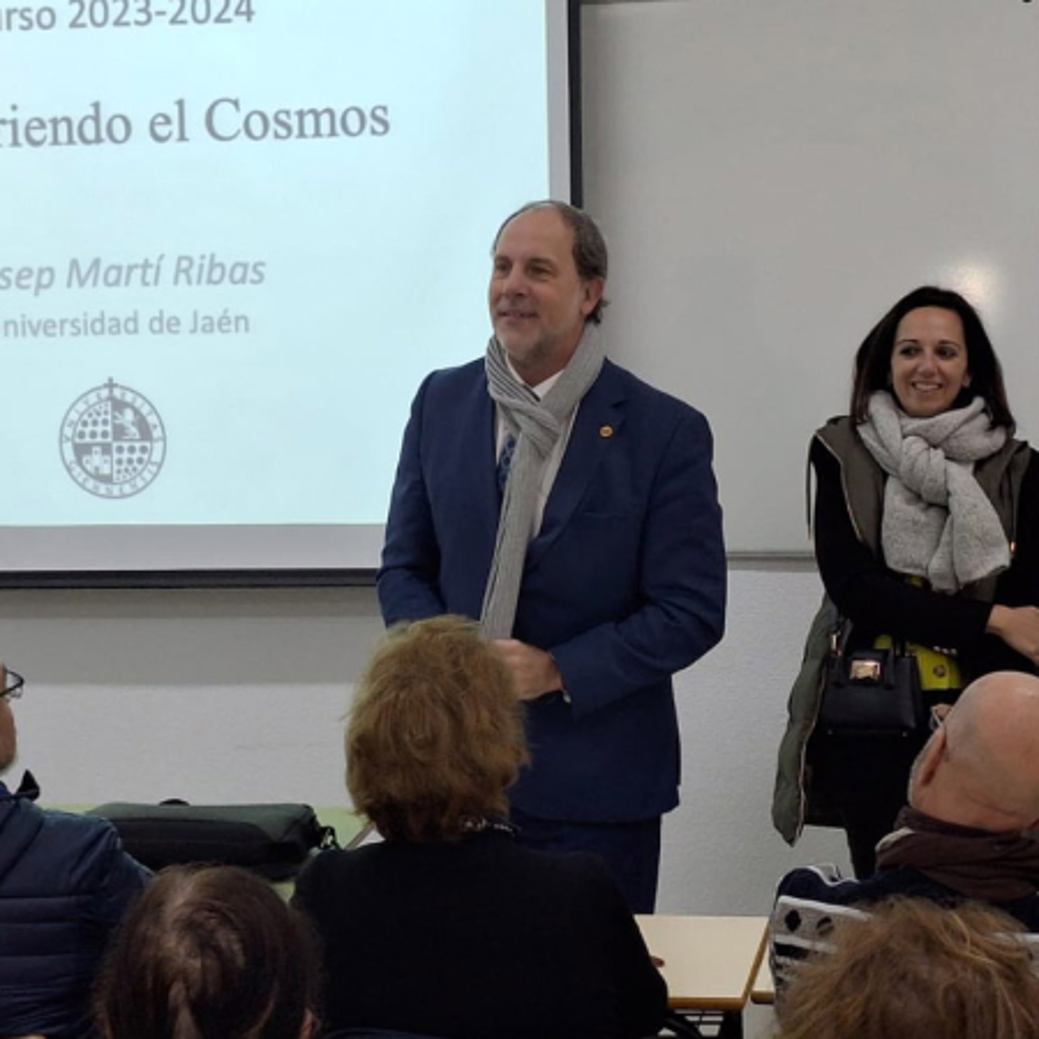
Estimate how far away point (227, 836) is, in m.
2.818
